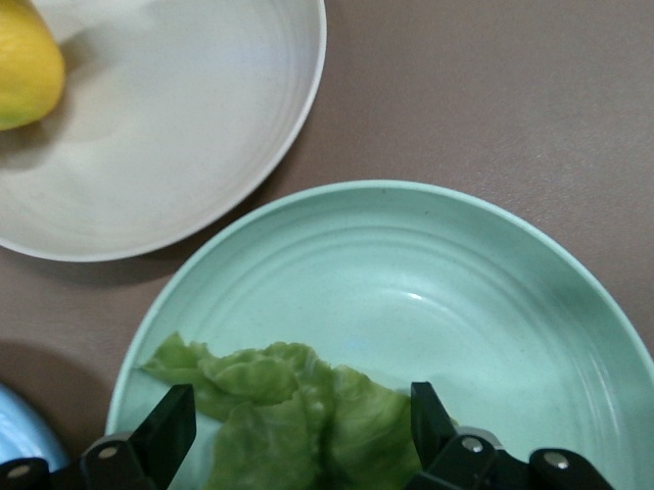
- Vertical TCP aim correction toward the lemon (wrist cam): Up.
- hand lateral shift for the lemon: Left: 12 centimetres.
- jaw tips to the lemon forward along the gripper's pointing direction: 2 centimetres.
